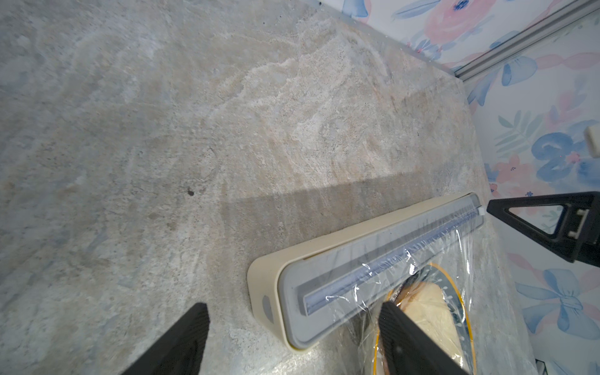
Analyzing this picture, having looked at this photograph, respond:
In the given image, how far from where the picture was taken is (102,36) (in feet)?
0.498

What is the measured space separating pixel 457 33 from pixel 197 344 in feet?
2.182

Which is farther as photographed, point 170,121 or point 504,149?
point 504,149

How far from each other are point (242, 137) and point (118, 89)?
0.300ft

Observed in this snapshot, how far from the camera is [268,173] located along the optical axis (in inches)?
7.91

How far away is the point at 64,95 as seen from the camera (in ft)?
0.445

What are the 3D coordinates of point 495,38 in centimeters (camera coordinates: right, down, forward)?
(47.9, -34.2, 50.4)

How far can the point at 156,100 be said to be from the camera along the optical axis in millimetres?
162

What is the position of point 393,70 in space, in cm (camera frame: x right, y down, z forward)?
(17.5, -20.1, 37.4)

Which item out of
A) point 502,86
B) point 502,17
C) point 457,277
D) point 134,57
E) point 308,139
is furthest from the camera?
point 502,86

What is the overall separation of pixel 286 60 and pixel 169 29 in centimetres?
11.5

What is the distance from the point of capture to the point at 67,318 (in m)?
0.119

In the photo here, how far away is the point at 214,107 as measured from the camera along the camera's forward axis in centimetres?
18.5

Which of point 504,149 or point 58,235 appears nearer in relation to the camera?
point 58,235

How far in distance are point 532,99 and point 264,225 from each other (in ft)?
2.387

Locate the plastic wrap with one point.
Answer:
(438, 259)

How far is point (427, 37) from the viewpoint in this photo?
452mm

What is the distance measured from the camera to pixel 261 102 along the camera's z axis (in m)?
0.211
